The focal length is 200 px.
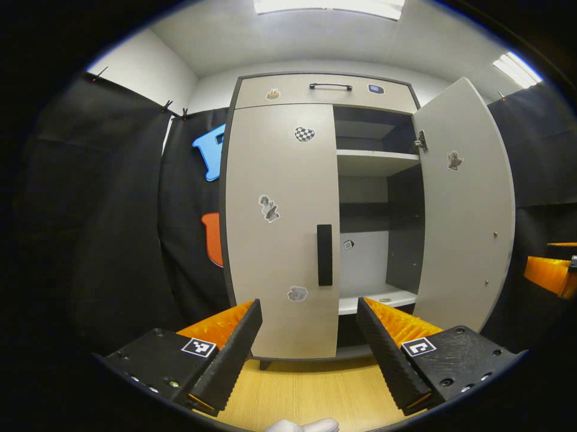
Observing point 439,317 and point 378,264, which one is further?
point 378,264

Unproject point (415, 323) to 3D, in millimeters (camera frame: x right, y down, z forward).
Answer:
(75, 76, 81)

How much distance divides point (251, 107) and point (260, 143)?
0.425ft

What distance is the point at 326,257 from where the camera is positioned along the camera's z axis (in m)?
0.357

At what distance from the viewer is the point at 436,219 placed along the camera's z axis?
13.17 inches

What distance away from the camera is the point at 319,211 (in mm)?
389

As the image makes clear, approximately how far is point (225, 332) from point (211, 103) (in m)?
1.394

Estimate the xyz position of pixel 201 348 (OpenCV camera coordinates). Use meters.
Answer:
(-0.045, 0.070, 0.064)

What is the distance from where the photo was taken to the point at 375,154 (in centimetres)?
39.8

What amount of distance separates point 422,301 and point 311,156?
1.616 feet

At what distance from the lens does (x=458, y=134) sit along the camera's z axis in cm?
22.3

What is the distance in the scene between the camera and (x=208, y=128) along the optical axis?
889 mm

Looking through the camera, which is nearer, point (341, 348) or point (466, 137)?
point (466, 137)

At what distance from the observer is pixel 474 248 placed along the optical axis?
0.694 feet

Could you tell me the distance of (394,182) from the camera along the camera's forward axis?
0.582 m

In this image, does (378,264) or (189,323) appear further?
(189,323)

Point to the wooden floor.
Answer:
(304,389)

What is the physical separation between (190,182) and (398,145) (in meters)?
0.936
